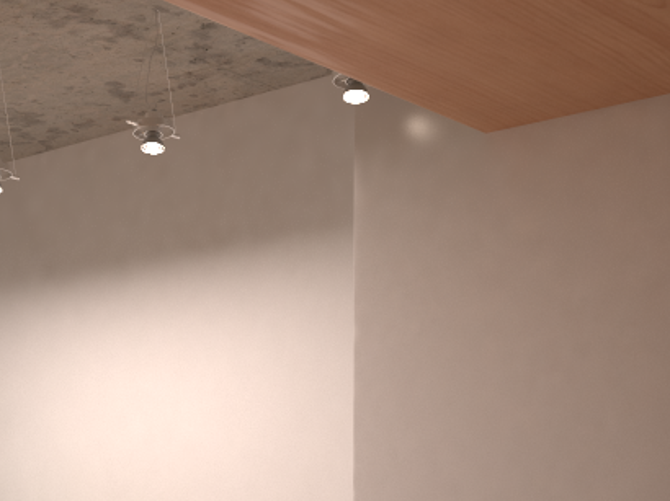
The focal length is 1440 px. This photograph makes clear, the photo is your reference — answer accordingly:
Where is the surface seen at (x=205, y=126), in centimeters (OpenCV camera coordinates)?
(-51, -49, 572)

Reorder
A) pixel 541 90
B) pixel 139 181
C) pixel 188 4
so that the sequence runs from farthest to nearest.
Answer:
1. pixel 139 181
2. pixel 541 90
3. pixel 188 4

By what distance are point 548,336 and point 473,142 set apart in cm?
60

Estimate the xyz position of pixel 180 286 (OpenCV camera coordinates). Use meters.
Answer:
(-0.61, 0.14, 5.66)

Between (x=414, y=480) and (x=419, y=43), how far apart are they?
1261 mm

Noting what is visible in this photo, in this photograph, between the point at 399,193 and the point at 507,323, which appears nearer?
the point at 507,323

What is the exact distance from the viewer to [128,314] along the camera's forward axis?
19.1 ft

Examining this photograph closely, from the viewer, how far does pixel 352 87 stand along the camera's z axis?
4.06m

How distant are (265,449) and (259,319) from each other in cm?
49

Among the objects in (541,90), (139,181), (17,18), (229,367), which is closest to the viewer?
(541,90)

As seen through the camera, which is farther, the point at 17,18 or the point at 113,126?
the point at 113,126

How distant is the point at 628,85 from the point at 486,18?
0.59 metres

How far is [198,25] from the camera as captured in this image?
486 cm

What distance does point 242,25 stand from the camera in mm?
3190

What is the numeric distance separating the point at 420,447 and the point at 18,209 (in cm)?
305

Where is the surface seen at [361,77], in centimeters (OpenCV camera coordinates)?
(6, -42, 352)

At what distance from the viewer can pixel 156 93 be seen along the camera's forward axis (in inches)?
219

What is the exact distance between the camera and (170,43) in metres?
5.03

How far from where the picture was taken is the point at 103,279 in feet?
19.5

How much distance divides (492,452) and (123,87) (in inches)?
94.1

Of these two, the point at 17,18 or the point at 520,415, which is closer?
the point at 520,415

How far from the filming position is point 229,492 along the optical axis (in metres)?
5.32

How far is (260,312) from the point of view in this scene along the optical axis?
17.6 ft
